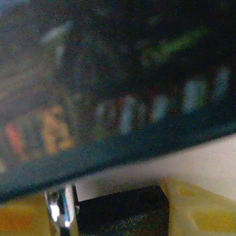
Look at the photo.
gripper lateral delta to the padlock at x=62, y=219:
left by 13 millimetres
depth at the padlock at x=62, y=219:
68 millimetres
